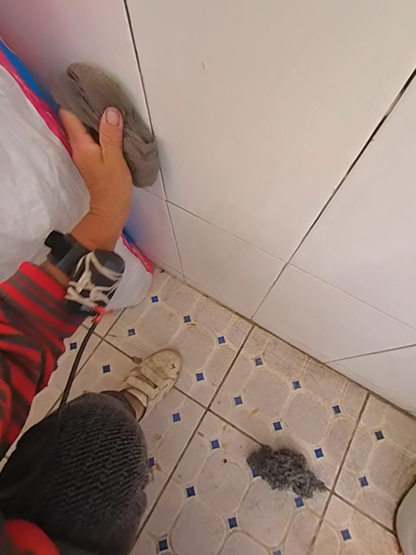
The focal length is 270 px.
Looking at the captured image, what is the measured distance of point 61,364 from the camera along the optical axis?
681 millimetres

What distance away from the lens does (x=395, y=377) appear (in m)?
0.582

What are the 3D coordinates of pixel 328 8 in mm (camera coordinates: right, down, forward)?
(145, -324, 330)

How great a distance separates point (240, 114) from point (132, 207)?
0.364 meters

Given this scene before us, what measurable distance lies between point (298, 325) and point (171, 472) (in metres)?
0.430

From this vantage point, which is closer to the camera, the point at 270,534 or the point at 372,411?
the point at 270,534

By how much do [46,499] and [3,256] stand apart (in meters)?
0.261

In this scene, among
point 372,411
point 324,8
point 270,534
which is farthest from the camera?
point 372,411

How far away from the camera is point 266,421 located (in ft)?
2.035

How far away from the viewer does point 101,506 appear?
218 mm

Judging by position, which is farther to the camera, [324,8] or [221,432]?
[221,432]

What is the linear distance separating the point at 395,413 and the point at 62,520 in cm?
69.5

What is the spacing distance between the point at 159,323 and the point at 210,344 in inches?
5.52

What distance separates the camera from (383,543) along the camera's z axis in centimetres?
54.3

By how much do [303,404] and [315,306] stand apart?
22.6cm

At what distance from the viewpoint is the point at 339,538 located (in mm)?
547

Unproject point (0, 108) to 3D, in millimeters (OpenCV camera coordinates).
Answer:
(-182, -148, 240)

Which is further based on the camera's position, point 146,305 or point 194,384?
point 146,305

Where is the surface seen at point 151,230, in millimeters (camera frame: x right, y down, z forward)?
(-147, -122, 714)

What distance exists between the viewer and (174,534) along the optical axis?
21.79 inches

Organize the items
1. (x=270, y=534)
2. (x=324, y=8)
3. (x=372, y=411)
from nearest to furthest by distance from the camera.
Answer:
(x=324, y=8), (x=270, y=534), (x=372, y=411)

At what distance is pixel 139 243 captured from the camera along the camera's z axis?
0.721 meters

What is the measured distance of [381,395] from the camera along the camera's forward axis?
61.9 cm
